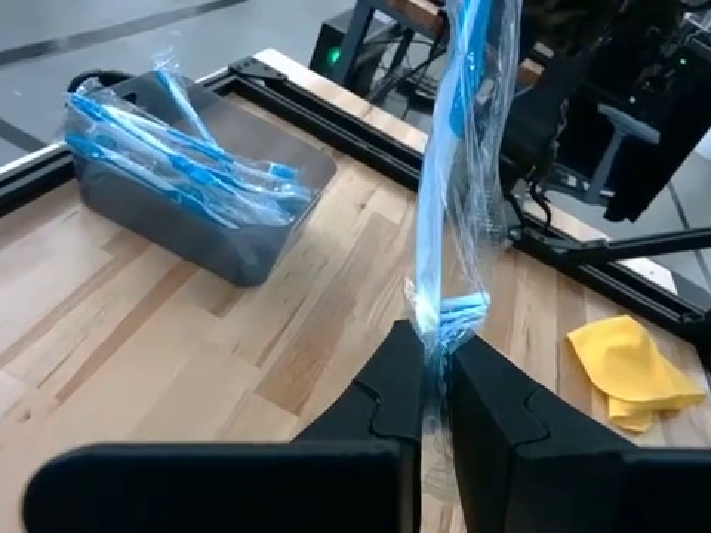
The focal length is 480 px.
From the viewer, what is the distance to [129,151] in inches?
15.05

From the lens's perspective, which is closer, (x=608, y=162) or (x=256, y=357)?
(x=256, y=357)

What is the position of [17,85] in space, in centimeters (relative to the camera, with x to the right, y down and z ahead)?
(-127.6, -68.6, 188.9)

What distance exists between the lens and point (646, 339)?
1.722ft

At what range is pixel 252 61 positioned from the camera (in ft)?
2.286

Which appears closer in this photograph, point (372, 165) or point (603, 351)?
point (603, 351)

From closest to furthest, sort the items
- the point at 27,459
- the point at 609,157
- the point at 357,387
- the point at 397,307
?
the point at 357,387
the point at 27,459
the point at 397,307
the point at 609,157

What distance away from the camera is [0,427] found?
0.945 ft

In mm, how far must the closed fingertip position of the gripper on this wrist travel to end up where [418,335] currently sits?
14

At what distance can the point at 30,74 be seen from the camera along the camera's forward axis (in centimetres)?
196.4

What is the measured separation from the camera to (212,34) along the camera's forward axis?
287.4cm

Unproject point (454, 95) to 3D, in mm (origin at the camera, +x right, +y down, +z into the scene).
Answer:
(21, -37, 102)

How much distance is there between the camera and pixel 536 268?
638 millimetres

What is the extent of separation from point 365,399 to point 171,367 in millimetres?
315

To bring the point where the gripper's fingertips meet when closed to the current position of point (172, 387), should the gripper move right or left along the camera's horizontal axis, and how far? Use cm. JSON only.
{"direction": "left", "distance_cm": 14.4}

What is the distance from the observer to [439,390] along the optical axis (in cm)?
9.1

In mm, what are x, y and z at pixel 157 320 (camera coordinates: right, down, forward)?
(-150, 41, 374)

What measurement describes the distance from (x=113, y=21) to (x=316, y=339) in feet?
9.059

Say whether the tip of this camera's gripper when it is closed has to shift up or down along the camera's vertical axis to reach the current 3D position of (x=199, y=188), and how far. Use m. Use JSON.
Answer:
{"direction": "up", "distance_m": 0.083}

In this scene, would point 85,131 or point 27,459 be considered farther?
point 85,131

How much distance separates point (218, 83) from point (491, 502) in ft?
2.136

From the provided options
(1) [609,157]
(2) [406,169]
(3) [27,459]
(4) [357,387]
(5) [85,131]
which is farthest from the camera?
(1) [609,157]

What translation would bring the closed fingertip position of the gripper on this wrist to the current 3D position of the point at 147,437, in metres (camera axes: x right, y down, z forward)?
(-0.149, 0.089, 0.204)

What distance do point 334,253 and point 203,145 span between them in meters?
0.164

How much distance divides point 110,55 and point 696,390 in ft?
8.479

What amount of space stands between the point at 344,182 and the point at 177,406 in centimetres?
35.5

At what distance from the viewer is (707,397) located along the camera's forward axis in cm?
57.3
